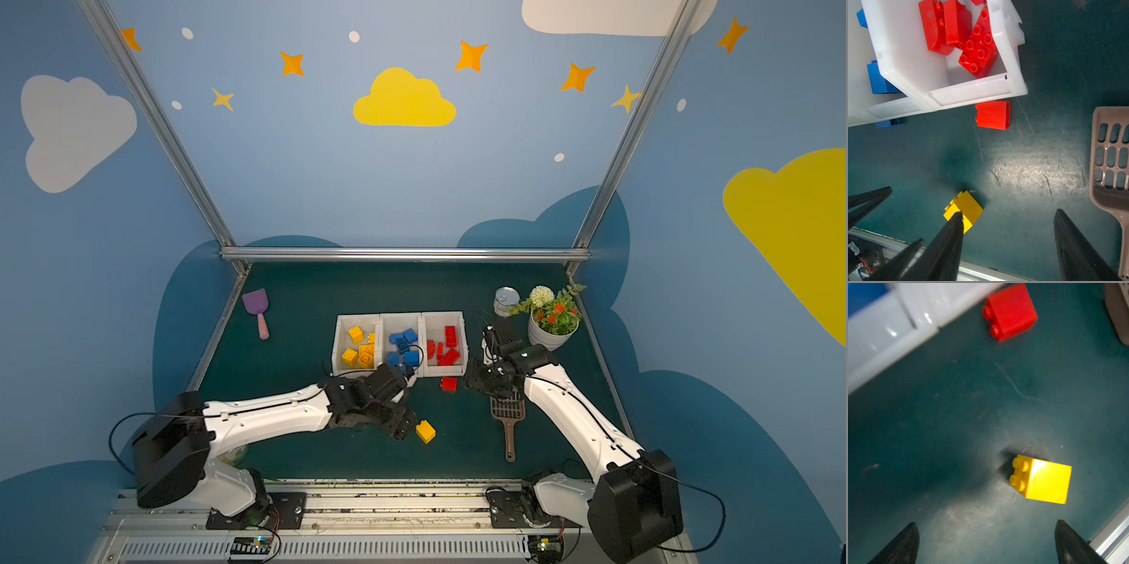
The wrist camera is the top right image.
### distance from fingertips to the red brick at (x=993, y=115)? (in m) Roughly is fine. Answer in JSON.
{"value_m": 0.12}

